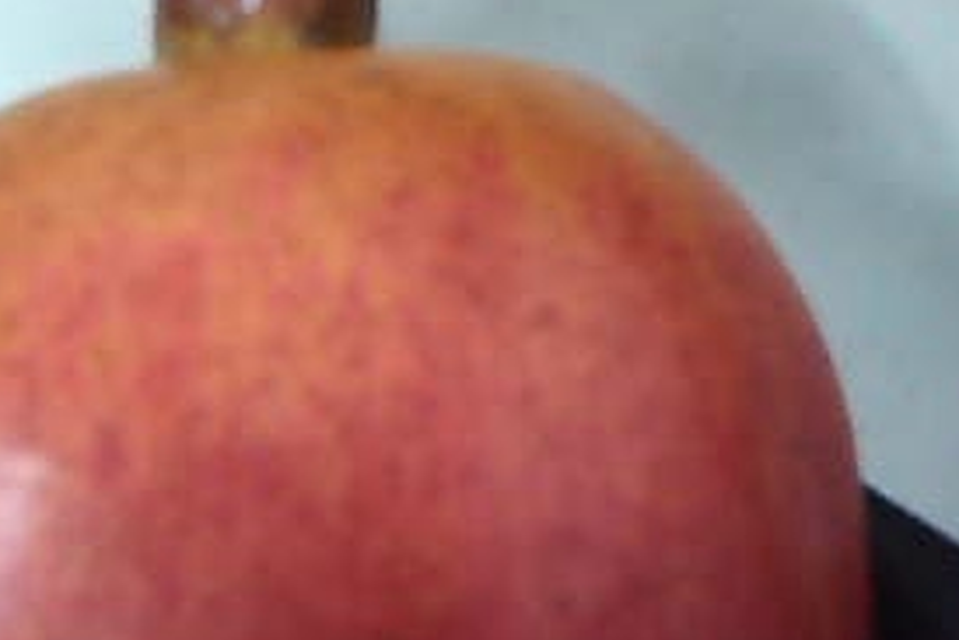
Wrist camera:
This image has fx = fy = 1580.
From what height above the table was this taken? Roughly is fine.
Roughly 17 cm
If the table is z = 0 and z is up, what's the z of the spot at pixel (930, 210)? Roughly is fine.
Roughly 0 cm
